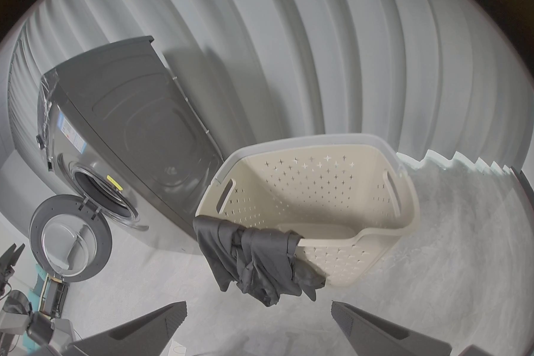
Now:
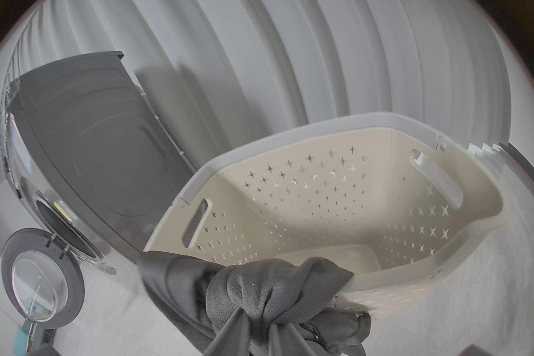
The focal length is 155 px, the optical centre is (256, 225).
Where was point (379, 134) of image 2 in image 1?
[365, 150]
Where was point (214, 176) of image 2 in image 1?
[238, 162]
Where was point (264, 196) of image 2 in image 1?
[274, 180]
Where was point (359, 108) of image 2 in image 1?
[372, 107]
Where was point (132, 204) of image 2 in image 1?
[171, 177]
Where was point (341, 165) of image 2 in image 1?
[335, 167]
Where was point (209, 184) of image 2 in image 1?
[234, 168]
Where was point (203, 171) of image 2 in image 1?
[231, 158]
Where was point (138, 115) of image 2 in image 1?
[172, 99]
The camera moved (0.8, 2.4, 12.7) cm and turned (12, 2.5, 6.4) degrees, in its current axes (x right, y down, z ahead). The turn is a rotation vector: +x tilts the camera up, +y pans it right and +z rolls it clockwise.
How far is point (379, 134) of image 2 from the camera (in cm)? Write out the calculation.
Match in image 1: (365, 150)
Lens distortion: too large to triangulate
Depth ≈ 19.5 cm
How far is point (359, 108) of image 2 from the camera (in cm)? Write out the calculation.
Match in image 1: (372, 107)
Lens distortion: too large to triangulate
Depth ≈ 44.3 cm
